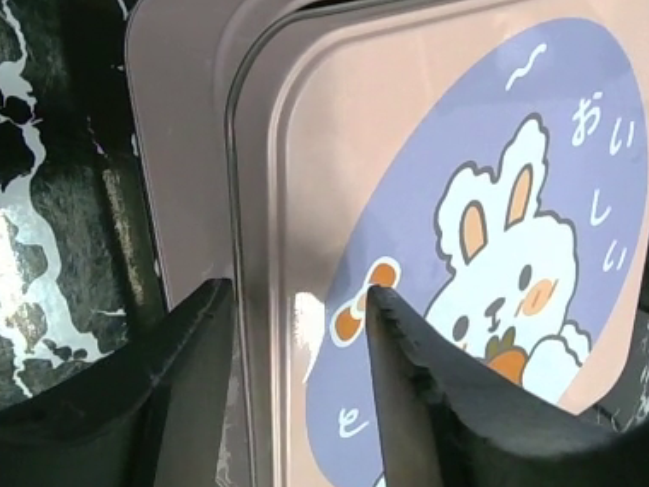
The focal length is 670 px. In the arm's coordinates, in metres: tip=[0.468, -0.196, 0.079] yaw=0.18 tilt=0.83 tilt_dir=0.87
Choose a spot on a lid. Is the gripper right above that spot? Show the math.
Lid: pixel (451, 146)
Going straight down, the gripper lands at: (299, 297)
Error right in the picture ~ 0.043 m
Error up in the picture ~ 0.029 m
Picture right, in the arm's axes = (cos(yaw), sin(yaw)) = (cos(0.18), sin(0.18)) = (0.984, 0.179)
Picture up, in the arm's axes = (-sin(yaw), cos(yaw)) = (-0.179, 0.984)
Move = error right * picture right + error up * picture up = 0.043 * (0.984, 0.179) + 0.029 * (-0.179, 0.984) = (0.037, 0.036) m
New position = tip + move = (0.468, -0.196) + (0.037, 0.036) = (0.505, -0.160) m
Distance to move = sqrt(0.037**2 + 0.036**2) = 0.052 m
Lined up (within 0.02 m)? 0.052 >= 0.02, so no
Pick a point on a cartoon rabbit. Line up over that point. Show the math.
Cartoon rabbit: pixel (508, 252)
Going straight down, the gripper lands at: (299, 297)
Error right in the picture ~ 0.077 m
Error up in the picture ~ -0.010 m (as if seen from straight overhead; perspective puts the point's pixel above the landing spot)
Picture right, in the arm's axes = (cos(yaw), sin(yaw)) = (cos(0.18), sin(0.18)) = (0.984, 0.179)
Picture up, in the arm's axes = (-sin(yaw), cos(yaw)) = (-0.179, 0.984)
Move = error right * picture right + error up * picture up = 0.077 * (0.984, 0.179) + (-0.010) * (-0.179, 0.984) = (0.078, 0.004) m
New position = tip + move = (0.468, -0.196) + (0.078, 0.004) = (0.546, -0.192) m
Distance to move = sqrt(0.078**2 + 0.004**2) = 0.078 m
Lined up already (within 0.02 m)? 0.078 >= 0.02, so no
